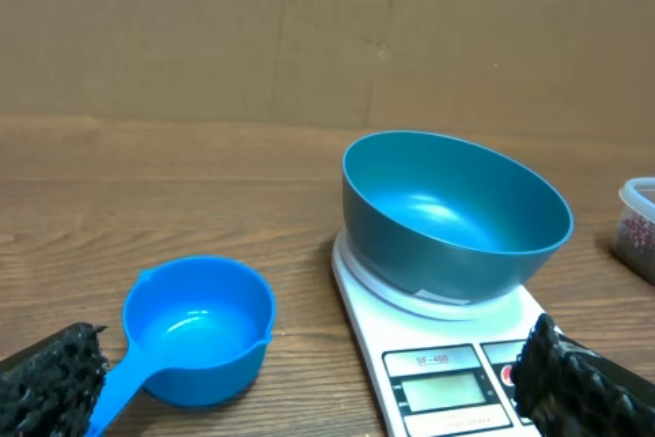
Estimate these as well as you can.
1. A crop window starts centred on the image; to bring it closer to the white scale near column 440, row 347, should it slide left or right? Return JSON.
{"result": "right"}
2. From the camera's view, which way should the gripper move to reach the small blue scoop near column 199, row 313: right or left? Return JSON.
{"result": "left"}
